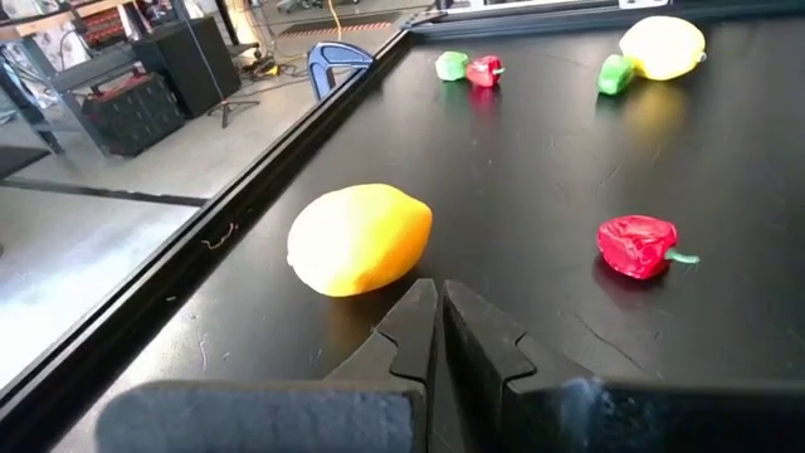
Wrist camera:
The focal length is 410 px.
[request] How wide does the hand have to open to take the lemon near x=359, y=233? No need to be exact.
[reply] 0.06 m
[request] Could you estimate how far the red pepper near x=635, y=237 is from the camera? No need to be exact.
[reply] 0.20 m
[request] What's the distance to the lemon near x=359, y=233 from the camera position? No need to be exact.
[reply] 0.20 m
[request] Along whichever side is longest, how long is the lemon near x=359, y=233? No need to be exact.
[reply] 0.08 m
